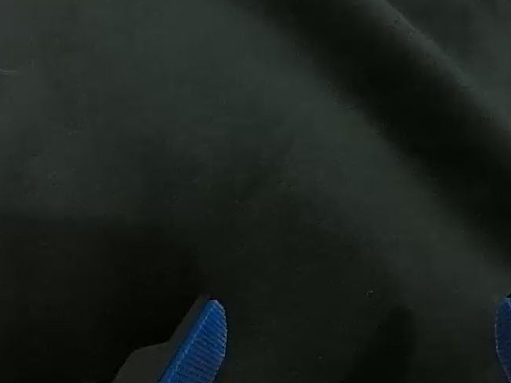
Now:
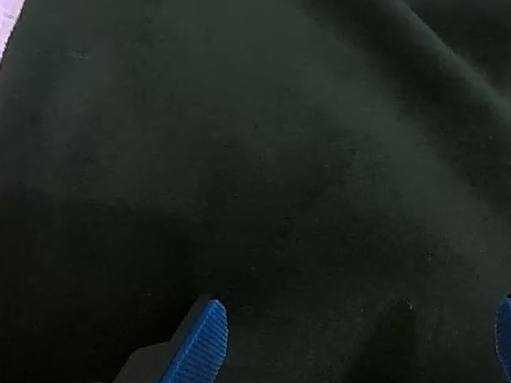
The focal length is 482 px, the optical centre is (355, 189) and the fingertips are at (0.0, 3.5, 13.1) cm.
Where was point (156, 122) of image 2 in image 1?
[83, 127]
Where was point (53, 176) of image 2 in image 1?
out of view
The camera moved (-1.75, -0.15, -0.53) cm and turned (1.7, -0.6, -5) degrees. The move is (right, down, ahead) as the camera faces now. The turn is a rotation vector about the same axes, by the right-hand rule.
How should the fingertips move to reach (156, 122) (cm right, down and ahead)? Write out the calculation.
In image 1: (83, 127)
Lens distortion: too large to triangulate
Estimated depth: about 13.0 cm
Right of the camera: about -5.8 cm
Down from the camera: about -1.9 cm
Offset = (right, down, depth) - fingertips = (-5.8, -1.9, 13.0) - (0.0, 3.5, 13.1) = (-5.8, -5.4, -0.1) cm
Would closing now pinch that exact spot? no
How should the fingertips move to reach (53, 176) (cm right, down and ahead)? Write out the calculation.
In image 1: out of view, so can't triangulate
Estimated depth: about 11.2 cm
Right of the camera: about -8.2 cm
Down from the camera: about -0.4 cm
Offset = (right, down, depth) - fingertips = (-8.2, -0.4, 11.2) - (0.0, 3.5, 13.1) = (-8.2, -3.9, -1.9) cm
Would closing now pinch that exact spot? no
